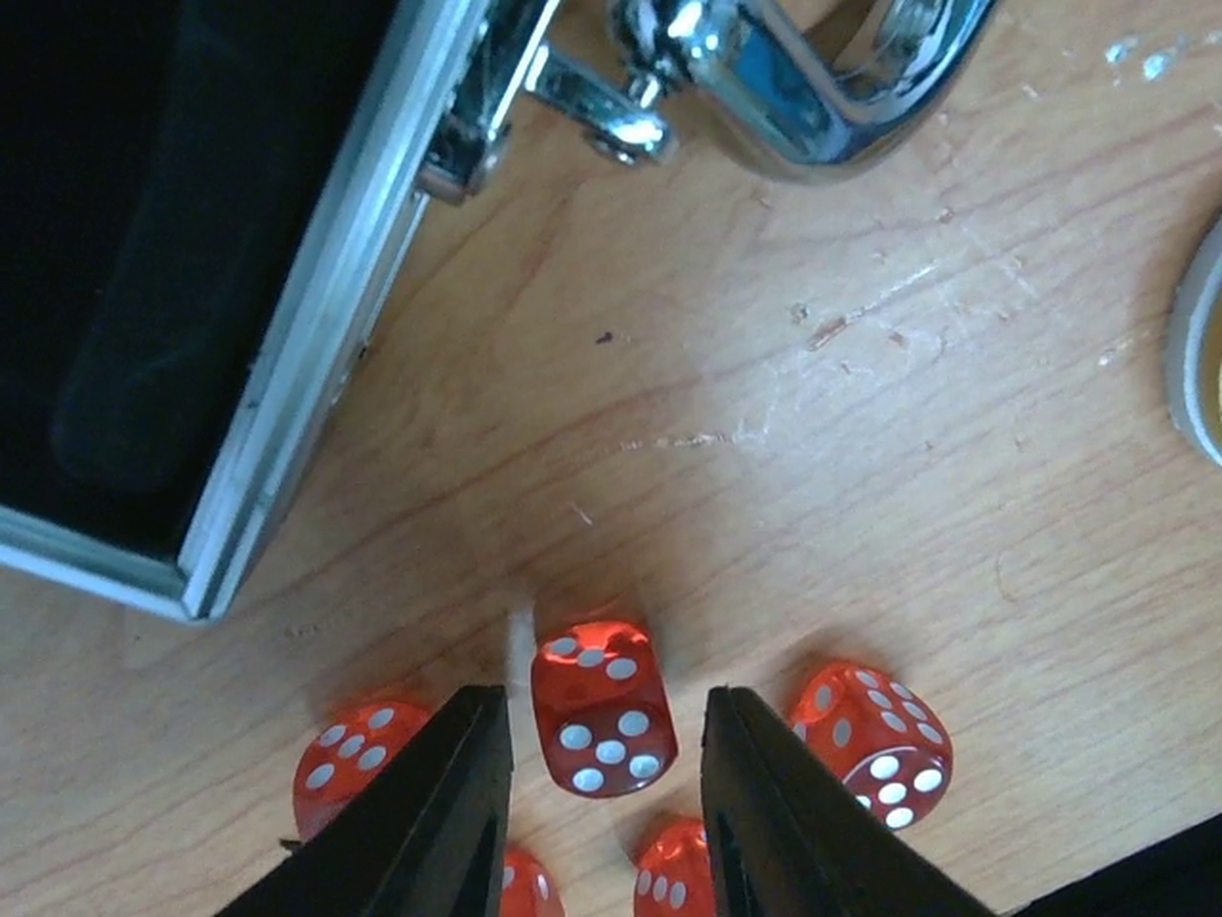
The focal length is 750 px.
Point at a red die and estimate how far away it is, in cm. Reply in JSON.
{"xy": [604, 725], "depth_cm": 8.7}
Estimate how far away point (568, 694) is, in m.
0.089
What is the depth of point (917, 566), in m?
0.102
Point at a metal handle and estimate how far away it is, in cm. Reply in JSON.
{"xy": [808, 109], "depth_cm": 6.0}
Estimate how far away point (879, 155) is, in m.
0.067
